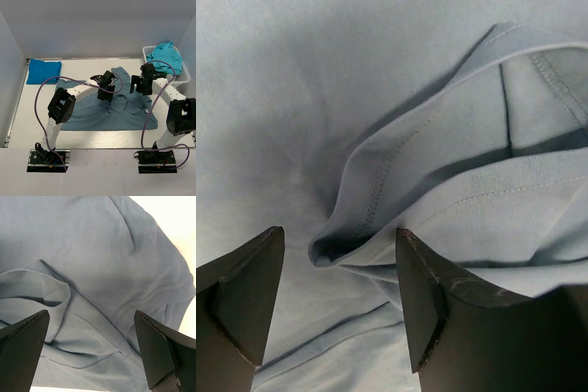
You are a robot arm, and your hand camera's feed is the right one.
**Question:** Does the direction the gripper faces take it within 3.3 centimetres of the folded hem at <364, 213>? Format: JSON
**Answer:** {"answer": true}

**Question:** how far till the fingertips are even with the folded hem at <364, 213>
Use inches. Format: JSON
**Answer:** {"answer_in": 0.3}

